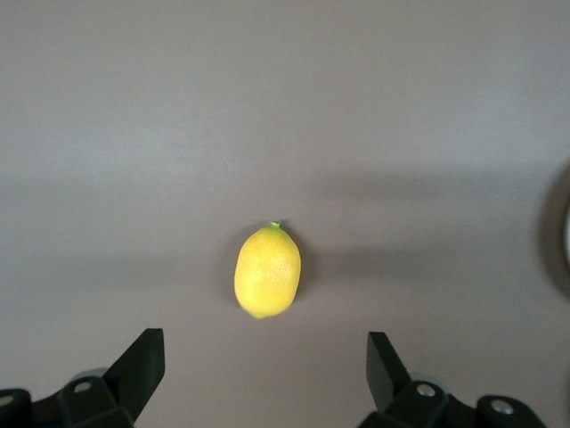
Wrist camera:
Q: What depth would a depth sensor at the camera report for the lemon?
A: 315 millimetres
Q: The lemon: how long?
A: 95 millimetres
Q: How wide do my fingers need to spread to hold the lemon?
A: 62 millimetres
